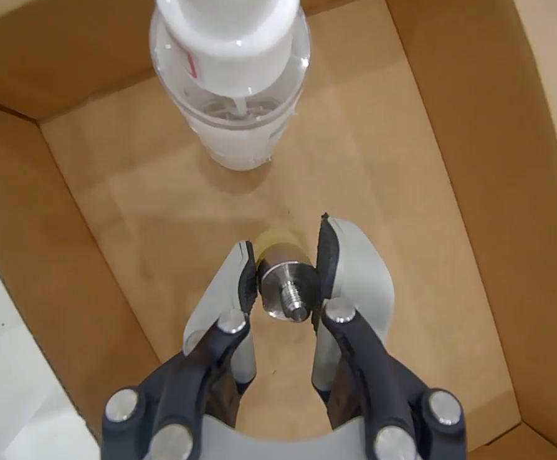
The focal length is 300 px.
From where this photo was taken, how far away is pixel <531, 273> in millimetres? A rough figure will do. Answer in JSON. -> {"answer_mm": 145}
From where this photo was taken, how far away is pixel <44, 4> in millimetres? A rough figure will do. Answer in JSON. -> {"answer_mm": 100}
From where this photo was taken, how far away is pixel <536, 250> in millimetres? A rough figure will do. Answer in JSON. -> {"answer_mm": 138}
From where this photo was taken, how far away is pixel <273, 417> in millimetres? A rough figure will do. Answer in JSON. -> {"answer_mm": 178}
From where this photo was taken, how far away is pixel <359, 201> in millimetres? A rough figure will do. Answer in JSON. -> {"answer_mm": 173}
From where this photo was taken, how far away is pixel <18, 231> in millimetres? A rough figure will do. Answer in JSON. -> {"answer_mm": 117}
How much distance separates the camera from pixel <35, 289> in millimetres? A rough figure will do. Answer in JSON. -> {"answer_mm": 113}
How far is it from pixel <18, 231> over to pixel <35, 289> in millimetres? A rough figure will do. Answer in JSON. -> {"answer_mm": 24}
